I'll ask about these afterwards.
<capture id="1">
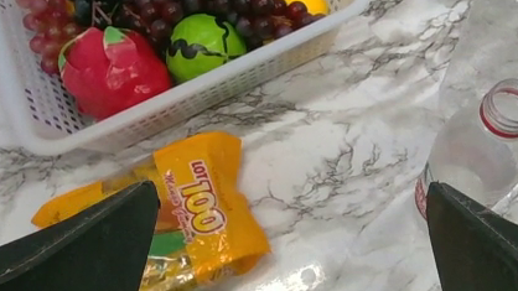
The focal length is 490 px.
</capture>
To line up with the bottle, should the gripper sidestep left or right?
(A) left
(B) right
(B) right
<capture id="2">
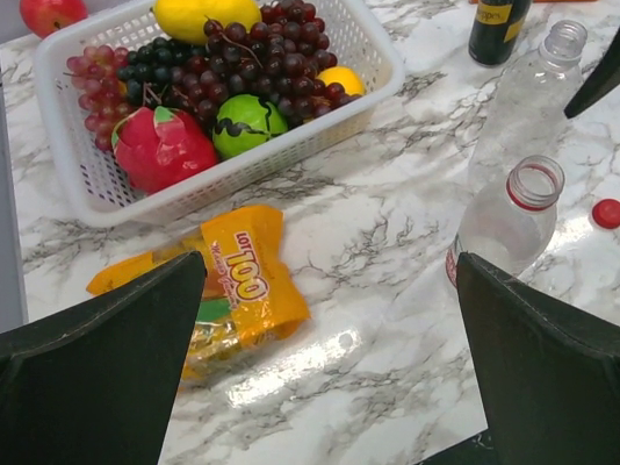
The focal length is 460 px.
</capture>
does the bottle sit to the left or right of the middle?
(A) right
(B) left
(A) right
